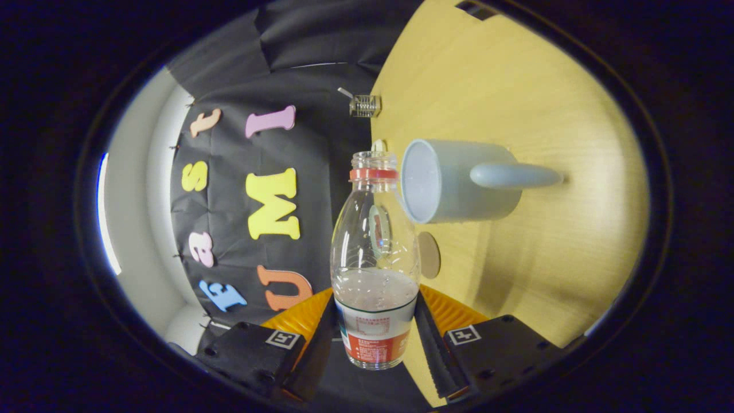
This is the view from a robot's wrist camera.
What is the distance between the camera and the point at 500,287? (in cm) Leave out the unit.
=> 17.7
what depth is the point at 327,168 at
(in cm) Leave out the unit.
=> 78.3
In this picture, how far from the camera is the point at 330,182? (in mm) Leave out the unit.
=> 789
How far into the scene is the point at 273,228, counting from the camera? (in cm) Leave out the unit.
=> 78.9
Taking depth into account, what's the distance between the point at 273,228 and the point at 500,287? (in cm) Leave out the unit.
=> 87.4
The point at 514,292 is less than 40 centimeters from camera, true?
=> yes
